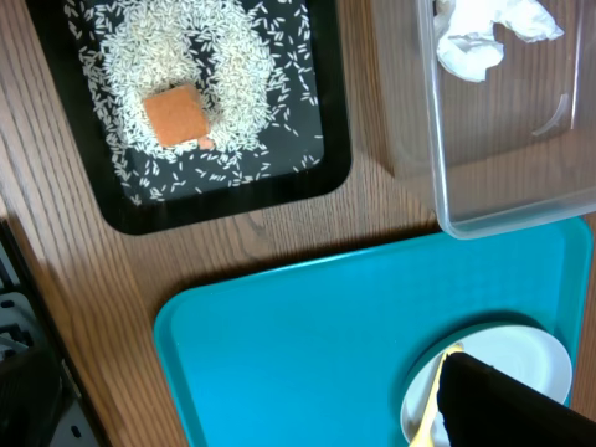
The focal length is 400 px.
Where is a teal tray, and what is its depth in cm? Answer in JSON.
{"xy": [293, 342], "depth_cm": 39.3}
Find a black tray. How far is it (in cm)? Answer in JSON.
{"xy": [150, 217], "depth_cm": 32.5}
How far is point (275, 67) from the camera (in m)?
0.299
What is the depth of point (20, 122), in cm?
29.9
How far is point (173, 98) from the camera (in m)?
0.278
